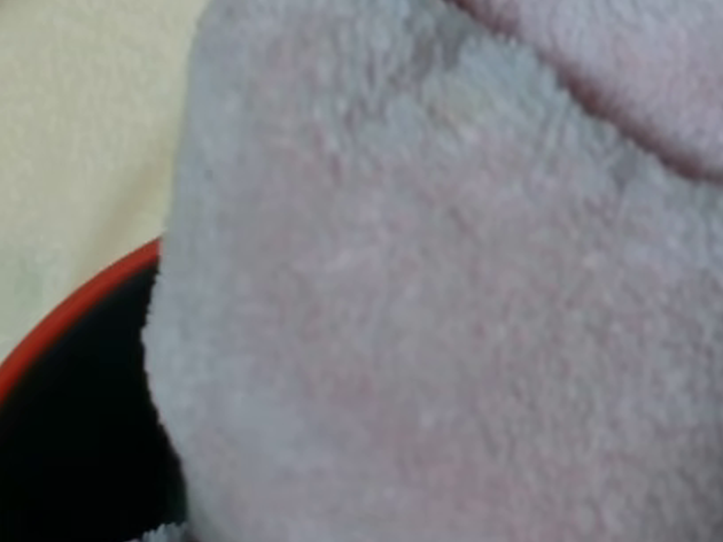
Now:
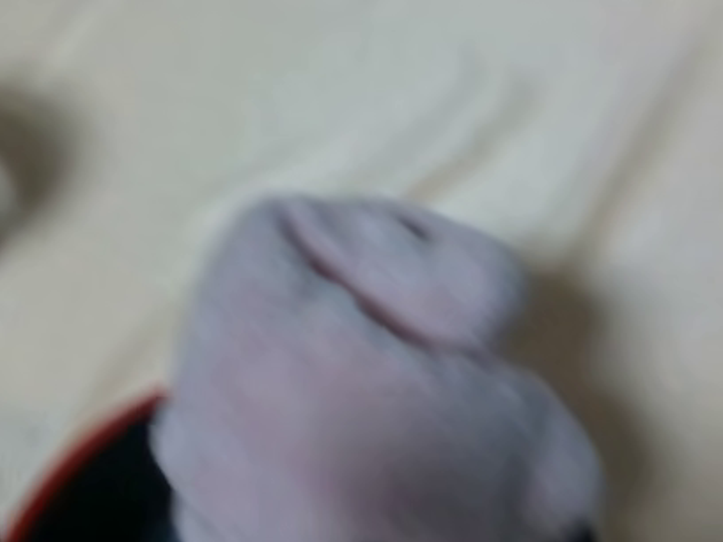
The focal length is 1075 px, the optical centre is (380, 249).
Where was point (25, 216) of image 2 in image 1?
out of view
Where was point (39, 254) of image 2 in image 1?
[22, 14]
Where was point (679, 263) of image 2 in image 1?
out of view
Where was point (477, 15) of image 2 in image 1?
out of view
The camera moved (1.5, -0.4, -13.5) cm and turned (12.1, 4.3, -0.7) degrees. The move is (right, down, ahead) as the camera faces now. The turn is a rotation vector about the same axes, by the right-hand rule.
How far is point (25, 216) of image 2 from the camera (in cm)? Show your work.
In image 1: out of view, so can't triangulate
Estimated depth ≈ 44.9 cm
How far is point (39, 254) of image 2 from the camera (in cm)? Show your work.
In image 1: (22, 14)
Lens distortion: small
Corrected for the turn = (22, 14) rotated by (-12.1, -4.3, 0.7) degrees = (-59, 237)
Disparity in x = -59 - 39 = -98 px
Pixels from centre = -59 - 380 = -439 px
Depth = (focal length × move right - pixels from centre × move ahead) / disparity = (1075 × 1.5 - (-439) × (-13.5)) / (-98) = (1612.5 - 5926.5) / (-98) = -4314 / (-98) = 44.0 cm
